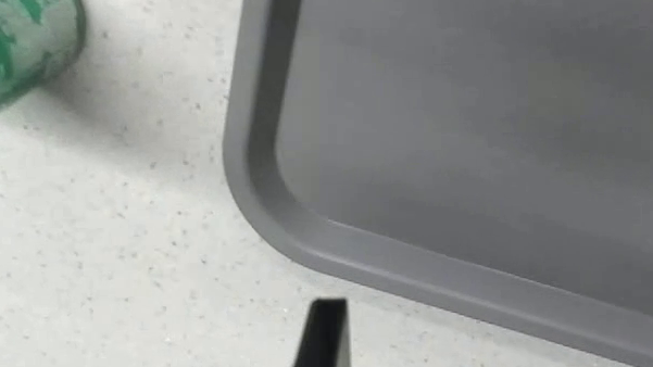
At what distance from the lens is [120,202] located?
41.1 centimetres

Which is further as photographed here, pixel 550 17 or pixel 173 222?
pixel 173 222

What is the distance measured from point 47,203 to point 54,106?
0.06 meters

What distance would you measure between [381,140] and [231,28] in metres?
0.08

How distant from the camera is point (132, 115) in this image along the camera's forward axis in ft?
1.26

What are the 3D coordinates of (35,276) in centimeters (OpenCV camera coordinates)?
(-15.6, 5.1, 44.8)

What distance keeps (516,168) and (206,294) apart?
0.18 meters

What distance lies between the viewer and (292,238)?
378mm

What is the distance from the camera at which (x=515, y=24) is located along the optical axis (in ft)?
1.04

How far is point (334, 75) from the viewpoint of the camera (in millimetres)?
347

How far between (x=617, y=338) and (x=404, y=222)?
0.12m

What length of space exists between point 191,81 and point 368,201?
0.316ft

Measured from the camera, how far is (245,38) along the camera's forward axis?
1.093 feet

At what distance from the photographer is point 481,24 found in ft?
1.05

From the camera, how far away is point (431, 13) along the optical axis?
0.32 metres

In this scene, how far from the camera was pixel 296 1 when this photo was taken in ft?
1.10

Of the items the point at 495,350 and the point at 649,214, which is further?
the point at 495,350

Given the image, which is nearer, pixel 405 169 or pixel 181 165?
pixel 405 169

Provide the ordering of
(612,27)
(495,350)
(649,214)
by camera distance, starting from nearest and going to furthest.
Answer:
(612,27)
(649,214)
(495,350)

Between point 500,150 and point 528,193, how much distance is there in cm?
2.5

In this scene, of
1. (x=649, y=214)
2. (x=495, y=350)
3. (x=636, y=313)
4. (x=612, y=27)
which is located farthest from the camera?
(x=495, y=350)

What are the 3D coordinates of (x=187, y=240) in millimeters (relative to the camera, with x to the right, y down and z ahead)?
(-70, 29, 413)

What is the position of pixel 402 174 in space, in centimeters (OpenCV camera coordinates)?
(3.5, -0.4, 36.2)
